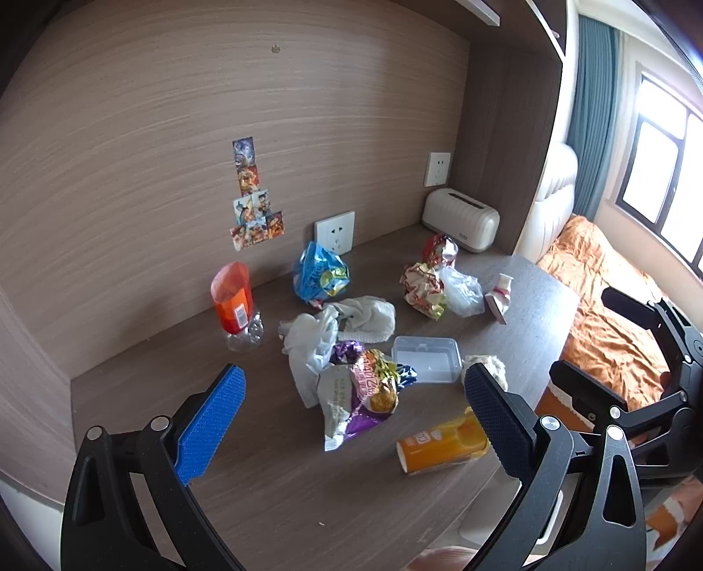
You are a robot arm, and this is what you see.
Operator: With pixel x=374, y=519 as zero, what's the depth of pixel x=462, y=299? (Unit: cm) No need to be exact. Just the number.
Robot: 21
